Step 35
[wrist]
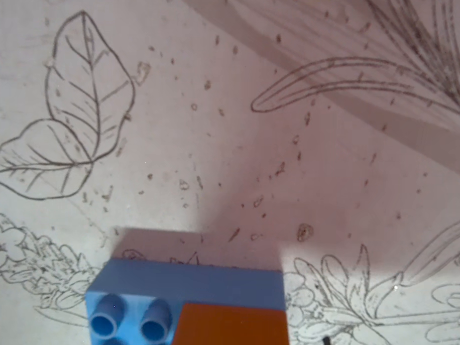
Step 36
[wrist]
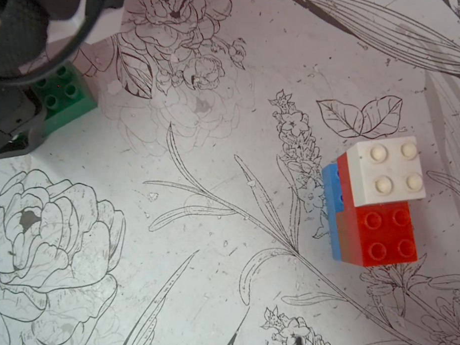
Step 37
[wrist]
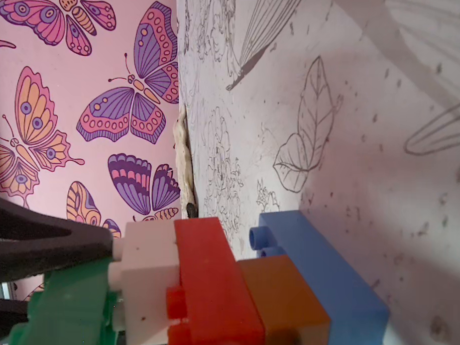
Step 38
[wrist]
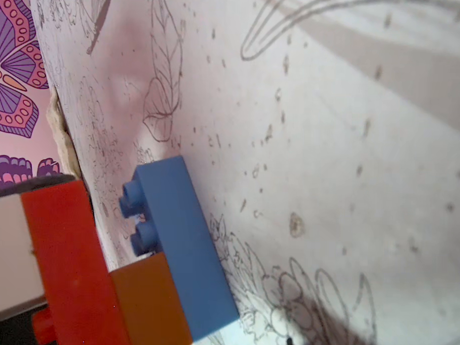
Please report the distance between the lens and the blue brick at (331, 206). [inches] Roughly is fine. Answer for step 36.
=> It's 9 in away.
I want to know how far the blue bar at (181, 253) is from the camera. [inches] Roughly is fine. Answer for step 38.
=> Looks like 5 in.
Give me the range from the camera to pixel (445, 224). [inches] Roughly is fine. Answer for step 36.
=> Somewhere near 10 in.
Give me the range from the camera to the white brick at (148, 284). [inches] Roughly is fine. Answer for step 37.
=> About 4 in.
